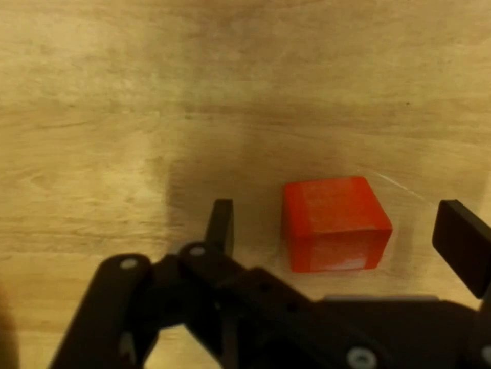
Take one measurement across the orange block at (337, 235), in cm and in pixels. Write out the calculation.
True size ~ 4.2 cm
Endpoints: (333, 178), (340, 271)
Size in pixels = sqrt((340 - 333)**2 + (271 - 178)**2) = 93 px
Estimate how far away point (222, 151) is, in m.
0.177
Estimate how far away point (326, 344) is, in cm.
7.2
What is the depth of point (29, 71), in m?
0.164
